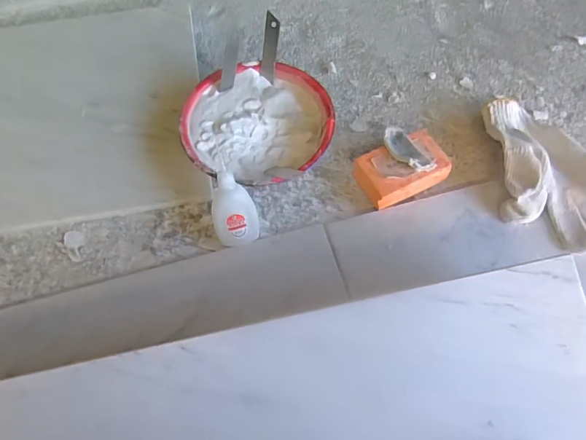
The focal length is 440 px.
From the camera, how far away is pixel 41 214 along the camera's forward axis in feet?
1.559

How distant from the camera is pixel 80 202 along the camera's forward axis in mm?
483

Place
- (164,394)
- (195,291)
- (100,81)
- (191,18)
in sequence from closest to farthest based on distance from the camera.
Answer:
(164,394)
(195,291)
(100,81)
(191,18)

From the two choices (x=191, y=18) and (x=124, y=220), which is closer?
(x=124, y=220)

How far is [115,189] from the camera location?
0.488 m

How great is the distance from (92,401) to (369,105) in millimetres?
431

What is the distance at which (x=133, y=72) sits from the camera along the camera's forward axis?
54.6cm

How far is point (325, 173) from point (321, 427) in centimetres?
27.3

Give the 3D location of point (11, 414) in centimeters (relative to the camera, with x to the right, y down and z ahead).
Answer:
(-21.0, 14.6, 32.8)

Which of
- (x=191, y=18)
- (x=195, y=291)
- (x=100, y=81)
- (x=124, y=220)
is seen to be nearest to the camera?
(x=195, y=291)

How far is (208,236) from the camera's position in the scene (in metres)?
0.473

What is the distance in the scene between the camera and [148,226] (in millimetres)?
473

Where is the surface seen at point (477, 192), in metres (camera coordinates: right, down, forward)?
(0.201, -0.030, 0.480)

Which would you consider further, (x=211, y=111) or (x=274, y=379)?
(x=211, y=111)

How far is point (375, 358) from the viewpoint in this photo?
35.2 cm

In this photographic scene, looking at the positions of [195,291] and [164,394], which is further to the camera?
[195,291]

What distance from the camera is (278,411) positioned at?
1.117 feet

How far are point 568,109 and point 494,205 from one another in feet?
0.602

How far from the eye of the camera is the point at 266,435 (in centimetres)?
33.7

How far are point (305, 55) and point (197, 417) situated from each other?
0.450 meters

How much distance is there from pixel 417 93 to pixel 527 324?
312 millimetres

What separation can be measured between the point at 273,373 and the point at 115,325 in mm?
168

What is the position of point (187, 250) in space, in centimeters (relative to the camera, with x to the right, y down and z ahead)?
(-11.1, 3.3, 46.4)
